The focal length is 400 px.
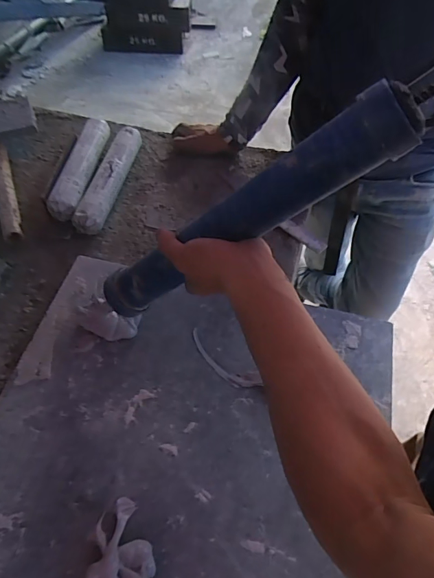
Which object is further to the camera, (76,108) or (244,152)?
(76,108)

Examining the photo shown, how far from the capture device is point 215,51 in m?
2.578

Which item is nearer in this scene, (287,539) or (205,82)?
(287,539)

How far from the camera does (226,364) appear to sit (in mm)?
551

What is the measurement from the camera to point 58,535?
0.438 meters

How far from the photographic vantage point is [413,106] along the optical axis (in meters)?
0.306

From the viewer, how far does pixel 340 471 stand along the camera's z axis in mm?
272

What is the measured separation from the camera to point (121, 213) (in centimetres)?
73.2

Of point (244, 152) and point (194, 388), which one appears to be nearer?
point (194, 388)

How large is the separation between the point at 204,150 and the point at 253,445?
56.4 cm

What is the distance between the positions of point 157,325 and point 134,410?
0.125 meters

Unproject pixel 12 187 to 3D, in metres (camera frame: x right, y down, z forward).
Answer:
(-0.371, -0.185, 0.736)

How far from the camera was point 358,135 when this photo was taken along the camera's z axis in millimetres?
321

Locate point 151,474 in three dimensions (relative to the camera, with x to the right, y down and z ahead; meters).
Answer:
(-0.076, 0.216, 0.472)

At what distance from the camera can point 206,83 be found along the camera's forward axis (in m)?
2.354

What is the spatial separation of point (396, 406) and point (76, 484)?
3.631ft

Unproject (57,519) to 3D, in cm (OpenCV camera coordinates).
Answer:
(-17.6, 25.4, 44.7)

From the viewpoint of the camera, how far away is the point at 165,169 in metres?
0.807

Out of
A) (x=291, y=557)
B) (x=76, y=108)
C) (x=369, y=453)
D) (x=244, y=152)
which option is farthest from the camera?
(x=76, y=108)

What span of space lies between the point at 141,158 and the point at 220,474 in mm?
613

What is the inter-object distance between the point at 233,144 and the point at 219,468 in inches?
23.00

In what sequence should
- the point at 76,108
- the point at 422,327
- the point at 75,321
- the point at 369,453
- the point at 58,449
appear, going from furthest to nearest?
the point at 76,108
the point at 422,327
the point at 75,321
the point at 58,449
the point at 369,453

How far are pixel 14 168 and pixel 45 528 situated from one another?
641 millimetres
